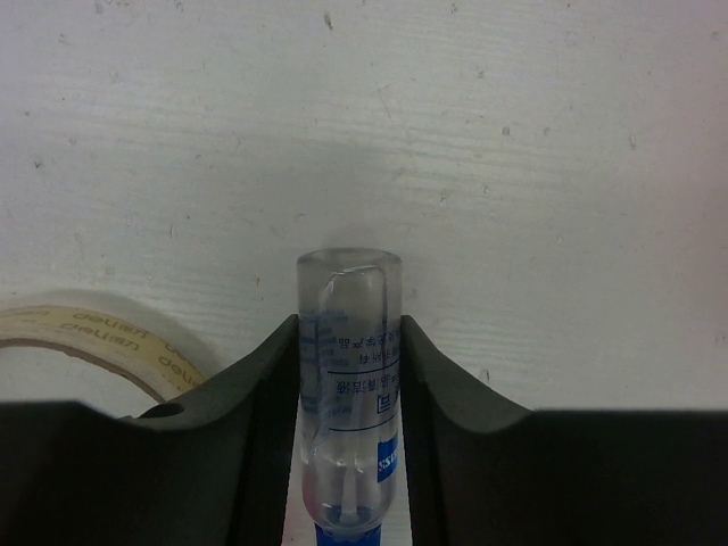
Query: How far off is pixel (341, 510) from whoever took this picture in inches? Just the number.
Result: 5.3
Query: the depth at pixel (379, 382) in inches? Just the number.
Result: 5.3
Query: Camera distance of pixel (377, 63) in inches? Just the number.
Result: 5.4
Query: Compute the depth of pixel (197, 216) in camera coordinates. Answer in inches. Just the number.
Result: 5.7
